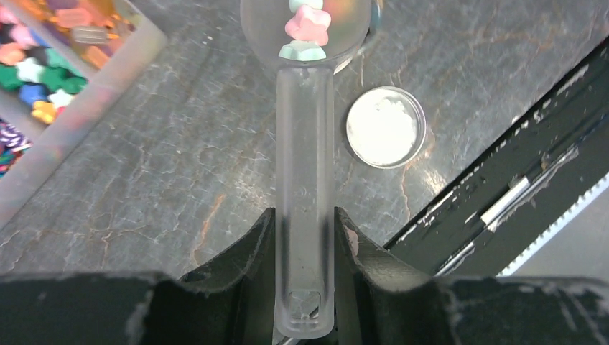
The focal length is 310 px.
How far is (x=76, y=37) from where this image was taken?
0.920ft

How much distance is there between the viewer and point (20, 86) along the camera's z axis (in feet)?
0.975

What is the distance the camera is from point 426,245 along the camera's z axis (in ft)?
1.161

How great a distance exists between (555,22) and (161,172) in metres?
0.459

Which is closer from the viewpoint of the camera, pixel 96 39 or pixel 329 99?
pixel 329 99

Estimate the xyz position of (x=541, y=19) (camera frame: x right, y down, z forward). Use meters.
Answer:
(0.255, -0.169, 0.338)

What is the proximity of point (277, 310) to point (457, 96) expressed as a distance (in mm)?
312

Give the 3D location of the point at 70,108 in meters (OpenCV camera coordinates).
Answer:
(-0.204, -0.056, 0.262)

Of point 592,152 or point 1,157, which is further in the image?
point 592,152

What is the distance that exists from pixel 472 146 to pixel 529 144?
0.068 metres

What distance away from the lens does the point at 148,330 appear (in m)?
0.033

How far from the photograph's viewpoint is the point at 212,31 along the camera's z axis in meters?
0.316

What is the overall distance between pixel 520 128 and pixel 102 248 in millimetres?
480

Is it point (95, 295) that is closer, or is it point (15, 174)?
point (95, 295)

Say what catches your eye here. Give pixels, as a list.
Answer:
- round clear lid (386, 128)
- clear plastic scoop (306, 164)

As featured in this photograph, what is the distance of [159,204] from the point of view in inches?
12.98

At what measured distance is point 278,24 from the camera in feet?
0.425

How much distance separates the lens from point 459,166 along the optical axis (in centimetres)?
34.9
